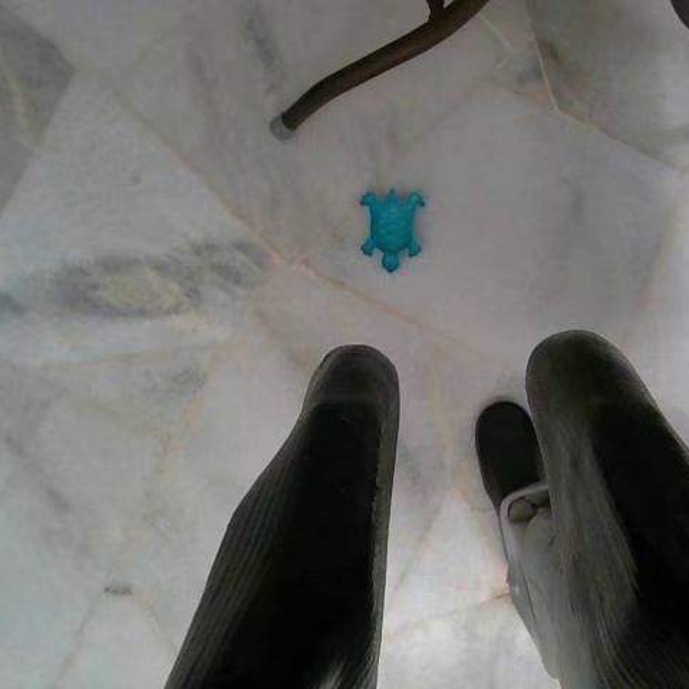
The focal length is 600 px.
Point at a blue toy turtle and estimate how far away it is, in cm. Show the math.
Pixel: (391, 226)
Endpoints: (392, 190), (392, 272)
Apparent span = 272 - 190 = 82 px
Physical span ~ 9.1 cm
Depth = focal length * physical span / apparent span = 600 * 9.1 / 82 = 66.6 cm
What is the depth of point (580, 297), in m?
0.657
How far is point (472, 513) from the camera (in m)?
0.651
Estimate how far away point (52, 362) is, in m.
0.688
